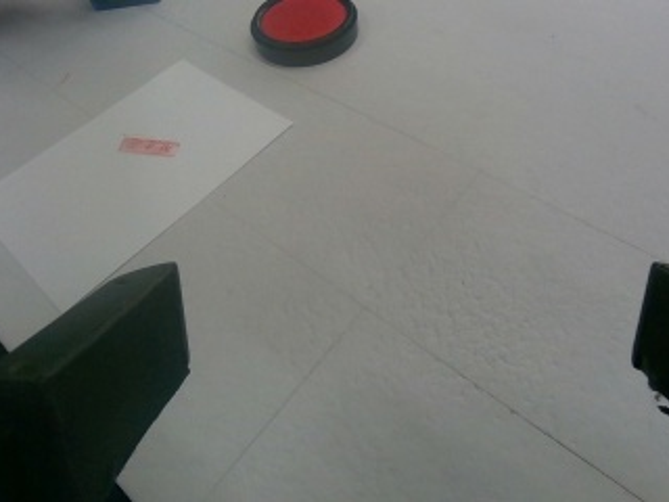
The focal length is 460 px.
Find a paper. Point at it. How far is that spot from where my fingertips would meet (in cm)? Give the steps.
Where the fingertips would meet: pixel (402, 285), depth ≈ 11.2 cm
Paper: pixel (80, 208), depth ≈ 23.4 cm
Forward = object depth - fingertip depth = 23.4 - 11.2 = 12.2 cm
Right of the fingertips ≈ -15.8 cm
Down from the fingertips ≈ -3.1 cm
Straight-line distance = sqrt(forward^2 + right^2 + down^2) = sqrt(12.2^2 + (-15.8)^2 + (-3.1)^2) = 20.2 cm
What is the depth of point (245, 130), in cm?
25.5
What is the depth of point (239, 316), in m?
0.194
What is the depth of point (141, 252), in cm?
21.6
